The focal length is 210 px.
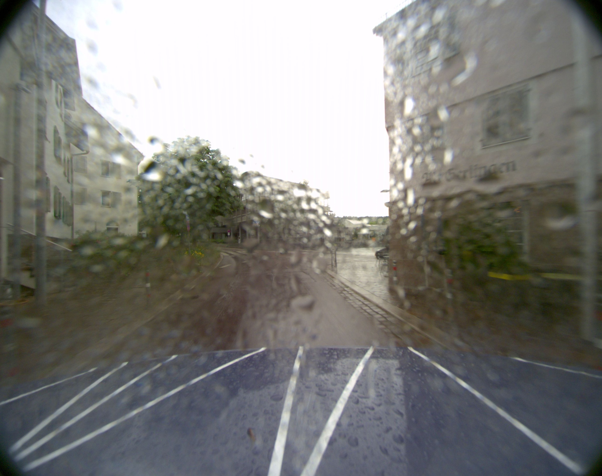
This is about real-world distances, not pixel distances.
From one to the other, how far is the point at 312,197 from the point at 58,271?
5078 centimetres

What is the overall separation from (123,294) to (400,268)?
8.60 m

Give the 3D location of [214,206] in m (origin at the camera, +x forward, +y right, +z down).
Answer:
(15.41, -6.40, -2.44)

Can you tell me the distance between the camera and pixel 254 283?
8.48m

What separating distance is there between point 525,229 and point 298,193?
155 feet

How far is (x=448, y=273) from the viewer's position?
219 inches

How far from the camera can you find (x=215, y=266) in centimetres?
1366

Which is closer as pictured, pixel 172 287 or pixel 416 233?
pixel 416 233

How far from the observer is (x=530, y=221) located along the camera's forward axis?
485 cm

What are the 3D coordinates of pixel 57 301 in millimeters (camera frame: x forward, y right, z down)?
(5700, -6613, 1651)

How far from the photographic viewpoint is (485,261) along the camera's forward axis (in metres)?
4.31

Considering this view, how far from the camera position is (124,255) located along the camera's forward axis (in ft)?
32.3

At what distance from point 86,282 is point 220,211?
9.40 m

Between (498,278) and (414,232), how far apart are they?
257 cm

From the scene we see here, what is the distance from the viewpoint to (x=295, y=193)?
49.4 metres

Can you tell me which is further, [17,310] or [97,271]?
[97,271]

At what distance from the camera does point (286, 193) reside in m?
48.5

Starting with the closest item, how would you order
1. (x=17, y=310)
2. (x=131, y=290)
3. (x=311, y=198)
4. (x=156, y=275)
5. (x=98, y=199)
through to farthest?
(x=17, y=310), (x=131, y=290), (x=156, y=275), (x=98, y=199), (x=311, y=198)

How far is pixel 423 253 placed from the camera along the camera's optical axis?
5672 mm

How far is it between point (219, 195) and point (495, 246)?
15.4 m

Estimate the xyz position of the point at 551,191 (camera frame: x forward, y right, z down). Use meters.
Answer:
(4.55, 5.38, -1.05)

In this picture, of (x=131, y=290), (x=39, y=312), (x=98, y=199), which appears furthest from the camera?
(x=98, y=199)

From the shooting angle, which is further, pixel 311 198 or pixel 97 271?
pixel 311 198
